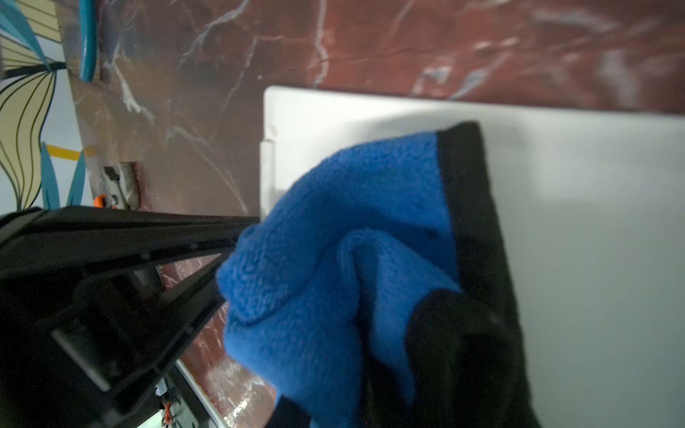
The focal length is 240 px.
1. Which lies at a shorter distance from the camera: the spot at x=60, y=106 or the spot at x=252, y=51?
It looks like the spot at x=252, y=51 is nearer.
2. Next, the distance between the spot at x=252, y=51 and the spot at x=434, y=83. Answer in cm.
About 8.5 centimetres, straight-line.
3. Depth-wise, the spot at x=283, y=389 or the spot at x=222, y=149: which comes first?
Going with the spot at x=283, y=389.
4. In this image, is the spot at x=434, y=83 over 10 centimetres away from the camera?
No
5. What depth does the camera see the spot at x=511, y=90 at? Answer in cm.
6.0 centimetres.
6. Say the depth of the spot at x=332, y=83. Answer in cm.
It's 8.9 centimetres away.
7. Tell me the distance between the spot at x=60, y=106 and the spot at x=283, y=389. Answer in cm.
54.0 centimetres
